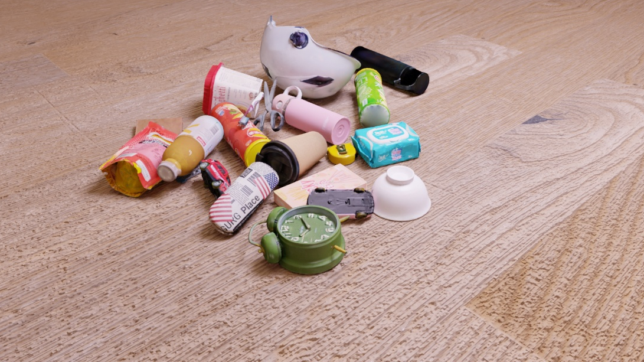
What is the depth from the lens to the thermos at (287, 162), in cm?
106.2
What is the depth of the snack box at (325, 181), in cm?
100.3
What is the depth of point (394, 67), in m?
1.420
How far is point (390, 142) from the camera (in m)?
1.109
